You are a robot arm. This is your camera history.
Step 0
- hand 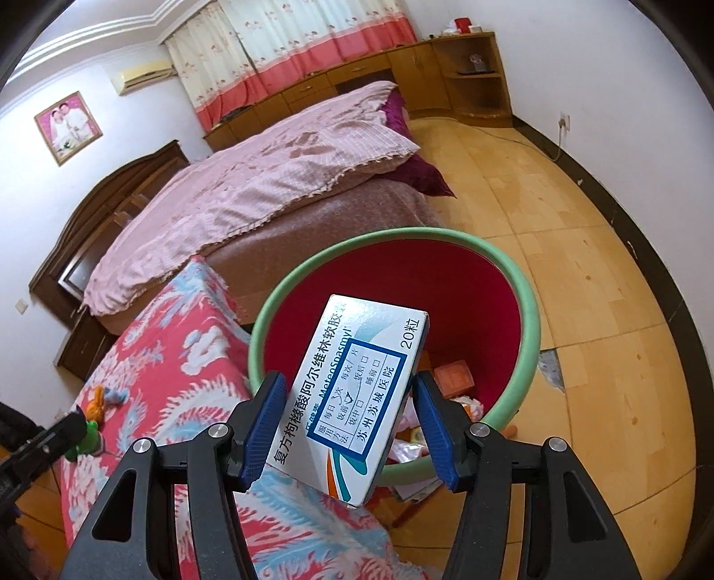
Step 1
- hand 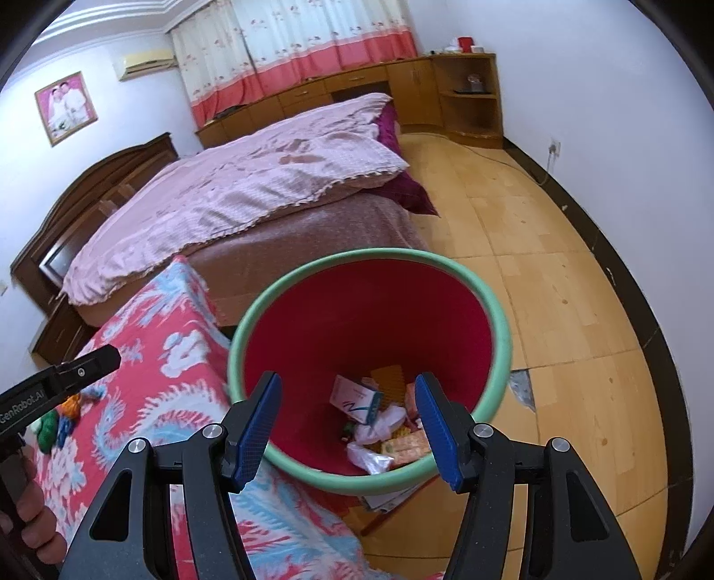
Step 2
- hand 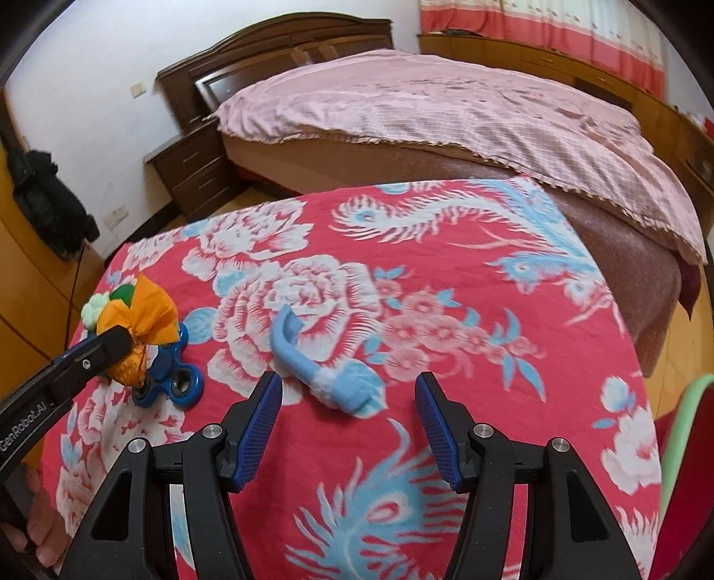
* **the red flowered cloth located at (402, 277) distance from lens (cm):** 17.4
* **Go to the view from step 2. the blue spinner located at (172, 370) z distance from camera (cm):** 15.3
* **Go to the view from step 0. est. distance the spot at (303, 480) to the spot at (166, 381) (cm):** 24.3
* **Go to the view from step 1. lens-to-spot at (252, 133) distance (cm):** 247.8
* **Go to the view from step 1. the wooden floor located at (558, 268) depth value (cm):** 84.1
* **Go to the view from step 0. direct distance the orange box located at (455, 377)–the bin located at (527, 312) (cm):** 21.9
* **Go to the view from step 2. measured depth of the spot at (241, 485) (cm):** 6.2
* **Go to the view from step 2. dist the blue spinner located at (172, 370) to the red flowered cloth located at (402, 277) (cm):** 16.5
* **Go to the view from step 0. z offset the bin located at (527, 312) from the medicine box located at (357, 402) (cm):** 5.5
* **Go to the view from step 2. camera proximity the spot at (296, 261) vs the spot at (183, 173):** spot at (296, 261)
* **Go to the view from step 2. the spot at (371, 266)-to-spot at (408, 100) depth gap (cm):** 40.2
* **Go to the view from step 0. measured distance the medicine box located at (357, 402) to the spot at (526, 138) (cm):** 212.3
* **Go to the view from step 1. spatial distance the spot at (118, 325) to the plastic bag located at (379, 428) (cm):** 45.7
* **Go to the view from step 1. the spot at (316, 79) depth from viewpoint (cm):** 204.3
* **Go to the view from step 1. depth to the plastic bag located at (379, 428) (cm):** 36.0
